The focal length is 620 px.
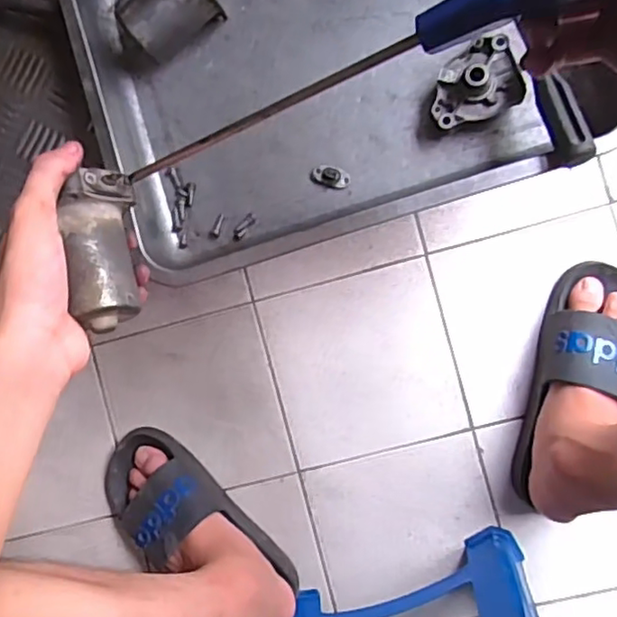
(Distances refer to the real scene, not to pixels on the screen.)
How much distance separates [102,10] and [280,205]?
0.744ft

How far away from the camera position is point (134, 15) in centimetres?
47.7

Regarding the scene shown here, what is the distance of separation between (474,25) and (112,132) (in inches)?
12.43

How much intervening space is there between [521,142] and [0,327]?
392mm

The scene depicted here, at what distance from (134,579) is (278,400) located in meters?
0.24

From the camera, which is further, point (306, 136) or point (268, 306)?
point (268, 306)

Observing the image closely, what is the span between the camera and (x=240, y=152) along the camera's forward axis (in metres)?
0.52

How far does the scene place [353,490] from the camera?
2.302ft

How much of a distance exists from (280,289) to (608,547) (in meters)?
0.46

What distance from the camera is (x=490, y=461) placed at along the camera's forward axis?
27.08 inches

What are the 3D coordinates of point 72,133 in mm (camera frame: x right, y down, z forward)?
(-206, -153, 537)

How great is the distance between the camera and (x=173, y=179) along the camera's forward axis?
0.52 m

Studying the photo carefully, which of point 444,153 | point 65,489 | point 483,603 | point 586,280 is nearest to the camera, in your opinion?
point 444,153

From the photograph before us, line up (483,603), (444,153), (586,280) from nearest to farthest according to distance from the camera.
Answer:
1. (444,153)
2. (483,603)
3. (586,280)

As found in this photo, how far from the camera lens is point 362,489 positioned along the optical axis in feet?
2.30

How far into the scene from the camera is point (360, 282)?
0.70 meters

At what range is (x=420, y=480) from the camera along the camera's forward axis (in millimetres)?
694

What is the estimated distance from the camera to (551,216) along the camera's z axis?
2.251 ft

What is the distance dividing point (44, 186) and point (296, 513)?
497mm

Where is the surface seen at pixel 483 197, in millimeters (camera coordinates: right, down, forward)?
(189, -121, 679)

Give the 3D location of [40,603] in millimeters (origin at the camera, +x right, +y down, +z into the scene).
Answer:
(-185, 203, 426)

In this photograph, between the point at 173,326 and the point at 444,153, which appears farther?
the point at 173,326

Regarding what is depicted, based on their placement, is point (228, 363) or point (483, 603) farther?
point (228, 363)
